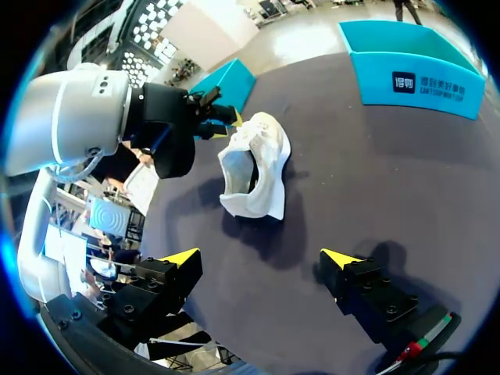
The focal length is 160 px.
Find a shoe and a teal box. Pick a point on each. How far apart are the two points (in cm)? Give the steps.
Shoe: pixel (259, 144), depth ≈ 29.7 cm
Teal box: pixel (235, 80), depth ≈ 51.4 cm
Difference in the image plane ≈ 35.0 cm
Depth difference = 51.4 − 29.7 = 21.7 cm
Distance = √(difference in the image plane² + depth difference²) = √(35.0² + 21.7²) = 41.2 cm
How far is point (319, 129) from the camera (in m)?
0.343
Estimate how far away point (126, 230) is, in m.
2.342
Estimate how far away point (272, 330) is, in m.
0.239
